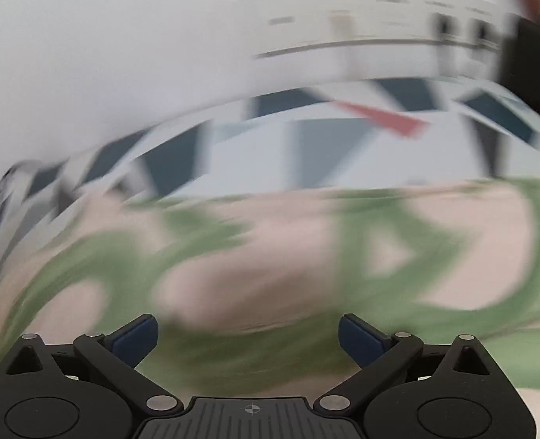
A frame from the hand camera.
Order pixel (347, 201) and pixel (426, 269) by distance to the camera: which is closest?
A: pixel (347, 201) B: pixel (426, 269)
B: pixel (426, 269)
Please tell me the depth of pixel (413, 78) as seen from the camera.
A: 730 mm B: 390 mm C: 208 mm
B: 390 mm
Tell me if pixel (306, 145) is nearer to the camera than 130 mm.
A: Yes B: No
B: No
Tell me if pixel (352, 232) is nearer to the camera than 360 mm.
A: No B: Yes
B: Yes
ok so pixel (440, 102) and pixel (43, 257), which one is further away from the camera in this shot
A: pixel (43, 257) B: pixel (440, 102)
B: pixel (440, 102)
